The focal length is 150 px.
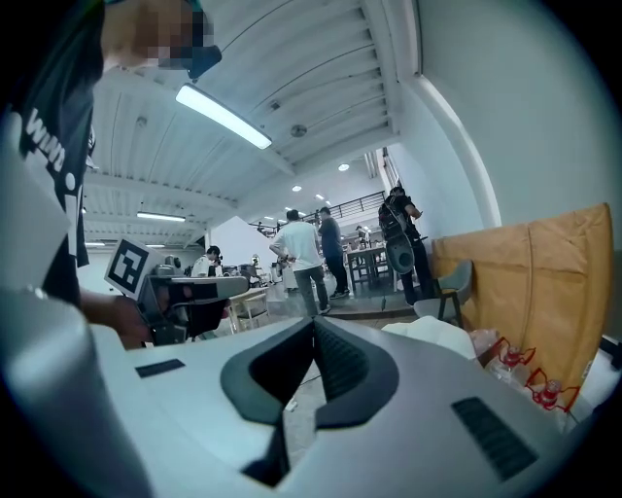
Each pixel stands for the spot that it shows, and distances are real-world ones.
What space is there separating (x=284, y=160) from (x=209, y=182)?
61.10 inches

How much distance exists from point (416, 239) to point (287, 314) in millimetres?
2657

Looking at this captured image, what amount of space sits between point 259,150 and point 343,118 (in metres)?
1.30

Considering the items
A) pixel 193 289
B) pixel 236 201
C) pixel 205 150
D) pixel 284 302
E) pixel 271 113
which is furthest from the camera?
pixel 236 201

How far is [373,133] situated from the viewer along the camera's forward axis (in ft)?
6.42

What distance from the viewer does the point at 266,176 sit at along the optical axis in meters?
2.77

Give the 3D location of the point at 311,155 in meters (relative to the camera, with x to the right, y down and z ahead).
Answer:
(-0.034, -1.584, 2.414)

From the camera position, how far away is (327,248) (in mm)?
2627

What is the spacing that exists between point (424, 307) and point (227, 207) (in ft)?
13.42

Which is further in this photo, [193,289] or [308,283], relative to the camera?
[308,283]

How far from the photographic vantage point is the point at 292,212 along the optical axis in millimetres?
2023

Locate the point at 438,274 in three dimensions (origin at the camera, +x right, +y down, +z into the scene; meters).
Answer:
(1.671, 0.428, 1.573)

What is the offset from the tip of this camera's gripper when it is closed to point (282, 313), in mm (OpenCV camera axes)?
(-649, 1448, 2770)

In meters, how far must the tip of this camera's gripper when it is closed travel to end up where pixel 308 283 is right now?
1.84

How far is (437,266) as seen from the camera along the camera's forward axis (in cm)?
158.8

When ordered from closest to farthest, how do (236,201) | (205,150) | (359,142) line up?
(205,150) < (359,142) < (236,201)

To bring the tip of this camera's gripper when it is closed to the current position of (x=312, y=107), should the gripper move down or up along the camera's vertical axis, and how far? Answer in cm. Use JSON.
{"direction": "up", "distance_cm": 175.6}

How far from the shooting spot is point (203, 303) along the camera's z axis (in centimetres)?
15.9

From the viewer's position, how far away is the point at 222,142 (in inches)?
64.19

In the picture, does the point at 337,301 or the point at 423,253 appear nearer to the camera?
the point at 423,253

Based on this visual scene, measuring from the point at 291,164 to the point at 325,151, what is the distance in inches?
26.42

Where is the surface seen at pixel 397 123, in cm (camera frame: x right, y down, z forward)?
(121.6, -174.1, 159.6)

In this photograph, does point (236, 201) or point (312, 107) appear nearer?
point (312, 107)

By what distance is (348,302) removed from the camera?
2.31 metres

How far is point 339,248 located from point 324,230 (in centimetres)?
44.3

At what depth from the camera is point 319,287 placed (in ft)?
7.06

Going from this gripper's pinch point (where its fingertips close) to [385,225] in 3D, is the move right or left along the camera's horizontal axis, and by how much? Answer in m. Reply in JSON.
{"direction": "right", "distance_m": 0.912}
